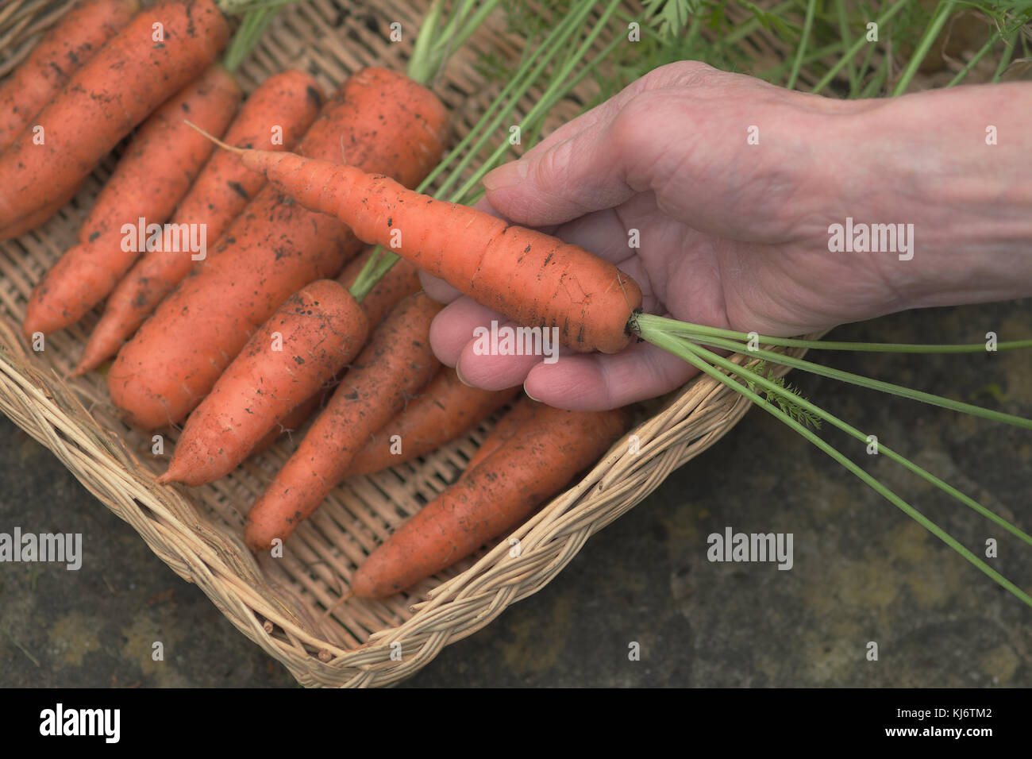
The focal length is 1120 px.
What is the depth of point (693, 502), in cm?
48.2
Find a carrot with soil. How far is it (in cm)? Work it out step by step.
Location: (471, 251)
Edges: (233, 148), (626, 319)
Span in pixels = √((626 − 233)² + (319 − 148)²) = 429 px
Real span ≈ 15.5 cm
Distance = focal length × real span / span in pixels = 1120 × 15.5 / 429 = 40.5 cm
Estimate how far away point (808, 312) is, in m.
0.382
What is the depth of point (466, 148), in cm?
48.3
